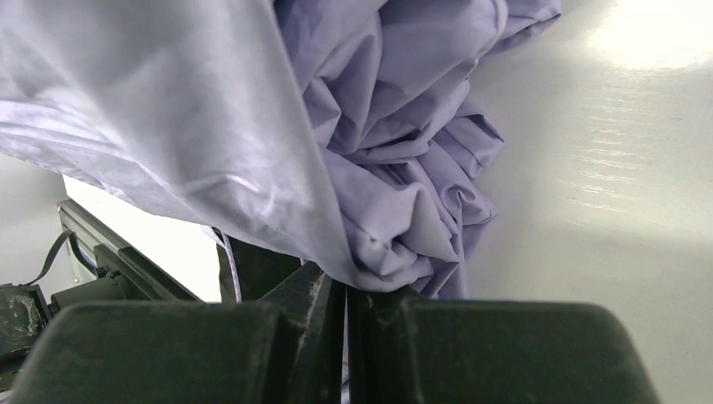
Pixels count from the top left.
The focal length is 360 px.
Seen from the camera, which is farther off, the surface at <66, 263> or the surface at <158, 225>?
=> Of the surface at <66, 263> and the surface at <158, 225>, the one farther from the camera is the surface at <66, 263>.
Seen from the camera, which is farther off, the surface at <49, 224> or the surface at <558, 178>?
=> Of the surface at <49, 224> and the surface at <558, 178>, the one farther from the camera is the surface at <49, 224>.
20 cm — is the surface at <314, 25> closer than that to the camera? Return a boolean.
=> true
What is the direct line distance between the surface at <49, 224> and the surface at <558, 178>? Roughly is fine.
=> distance from the surface at <49, 224> to the surface at <558, 178> is roughly 71 cm
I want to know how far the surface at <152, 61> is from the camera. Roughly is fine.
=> The camera sees the surface at <152, 61> at a depth of 8 cm.
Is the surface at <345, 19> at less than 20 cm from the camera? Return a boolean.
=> true
